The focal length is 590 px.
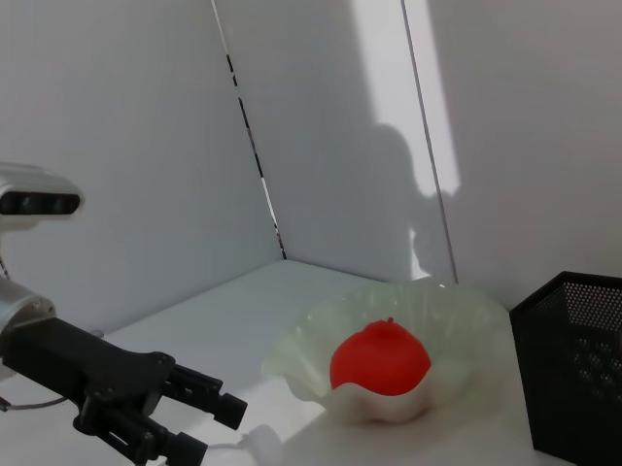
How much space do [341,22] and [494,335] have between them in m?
0.39

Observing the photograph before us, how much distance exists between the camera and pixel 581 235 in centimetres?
52.1

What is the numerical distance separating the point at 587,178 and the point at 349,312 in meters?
0.27

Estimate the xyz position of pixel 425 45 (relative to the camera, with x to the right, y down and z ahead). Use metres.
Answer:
(0.107, -0.189, 0.590)

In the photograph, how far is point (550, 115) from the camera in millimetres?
504

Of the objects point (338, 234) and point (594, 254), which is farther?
point (338, 234)

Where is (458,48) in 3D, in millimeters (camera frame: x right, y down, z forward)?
(133, -176, 558)

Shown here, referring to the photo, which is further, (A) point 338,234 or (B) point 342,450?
(A) point 338,234

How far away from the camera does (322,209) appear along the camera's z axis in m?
0.86

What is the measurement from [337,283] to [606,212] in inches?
16.26

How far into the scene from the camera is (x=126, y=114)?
0.86m

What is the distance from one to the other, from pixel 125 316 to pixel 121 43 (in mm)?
401

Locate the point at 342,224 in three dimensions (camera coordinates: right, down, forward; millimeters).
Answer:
(36, -14, 832)

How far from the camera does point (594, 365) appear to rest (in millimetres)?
358

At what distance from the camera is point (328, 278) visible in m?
0.87

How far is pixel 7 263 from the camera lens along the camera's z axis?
2.652ft

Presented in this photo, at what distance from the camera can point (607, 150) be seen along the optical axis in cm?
47.5

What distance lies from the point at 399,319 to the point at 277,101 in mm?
396

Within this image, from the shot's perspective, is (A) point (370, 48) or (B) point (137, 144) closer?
(A) point (370, 48)

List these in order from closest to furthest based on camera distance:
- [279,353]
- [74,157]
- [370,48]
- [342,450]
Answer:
[342,450], [279,353], [370,48], [74,157]

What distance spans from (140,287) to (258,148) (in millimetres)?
288

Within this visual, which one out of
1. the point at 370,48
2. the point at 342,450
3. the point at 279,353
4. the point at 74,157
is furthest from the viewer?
the point at 74,157

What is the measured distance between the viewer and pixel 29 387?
0.76 meters
